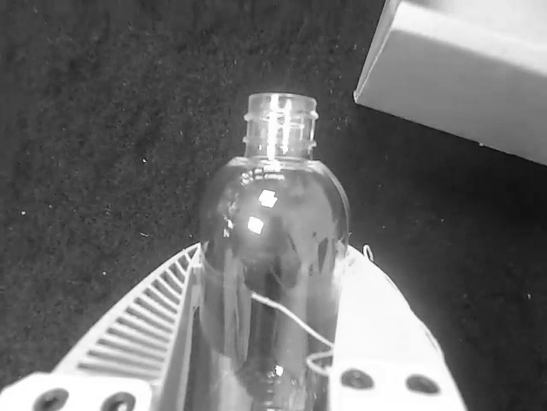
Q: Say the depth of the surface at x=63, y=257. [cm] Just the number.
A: 15.3
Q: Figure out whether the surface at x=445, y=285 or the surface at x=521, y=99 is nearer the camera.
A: surface at x=521, y=99
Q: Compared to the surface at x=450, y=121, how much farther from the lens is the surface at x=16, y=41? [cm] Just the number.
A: 3.2
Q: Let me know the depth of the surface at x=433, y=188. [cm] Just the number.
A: 14.9
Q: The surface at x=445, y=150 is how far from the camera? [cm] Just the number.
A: 15.1
